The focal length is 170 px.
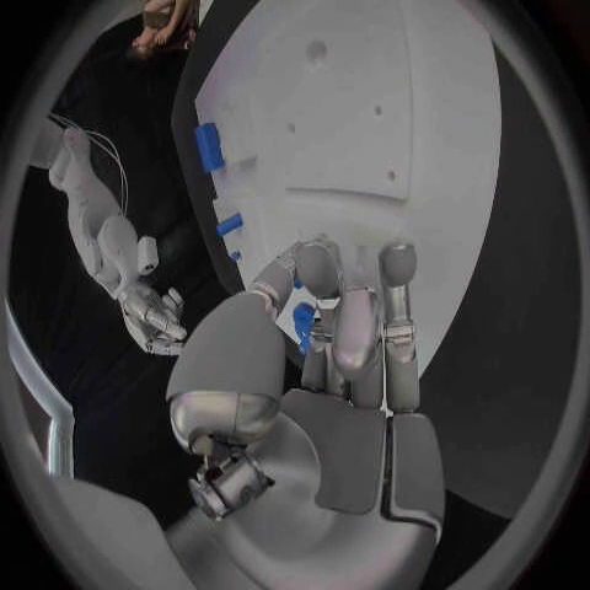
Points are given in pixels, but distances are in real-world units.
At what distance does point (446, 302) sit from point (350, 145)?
0.350 feet

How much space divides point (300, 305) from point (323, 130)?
161mm

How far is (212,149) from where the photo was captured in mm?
184

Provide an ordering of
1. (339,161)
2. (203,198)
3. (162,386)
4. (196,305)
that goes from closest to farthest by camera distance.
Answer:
(339,161), (203,198), (162,386), (196,305)

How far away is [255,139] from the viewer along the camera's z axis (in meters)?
0.144

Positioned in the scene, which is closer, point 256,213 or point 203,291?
point 256,213

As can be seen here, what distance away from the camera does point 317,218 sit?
13.2cm

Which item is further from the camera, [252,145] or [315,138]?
[252,145]

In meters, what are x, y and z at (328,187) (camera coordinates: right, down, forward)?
(0.023, -0.064, 0.112)

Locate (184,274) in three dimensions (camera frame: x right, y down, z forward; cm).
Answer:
(-91.5, -13.4, 117.1)

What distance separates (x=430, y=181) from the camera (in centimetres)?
6.8

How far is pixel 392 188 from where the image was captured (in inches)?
3.23

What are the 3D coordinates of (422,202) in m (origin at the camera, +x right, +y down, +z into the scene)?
(0.075, -0.045, 0.077)

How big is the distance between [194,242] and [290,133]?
1338 millimetres

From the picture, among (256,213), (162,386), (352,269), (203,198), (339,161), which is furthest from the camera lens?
(162,386)

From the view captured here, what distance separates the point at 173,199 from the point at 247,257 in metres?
1.107

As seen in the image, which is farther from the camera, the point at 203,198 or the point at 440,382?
the point at 203,198

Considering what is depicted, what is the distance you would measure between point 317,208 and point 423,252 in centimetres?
8.4

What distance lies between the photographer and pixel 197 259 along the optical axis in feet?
3.994

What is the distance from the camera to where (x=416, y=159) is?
0.069 meters

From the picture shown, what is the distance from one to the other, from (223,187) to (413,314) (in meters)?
0.303

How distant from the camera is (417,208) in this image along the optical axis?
0.266 feet

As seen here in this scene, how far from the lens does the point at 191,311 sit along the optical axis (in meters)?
1.063
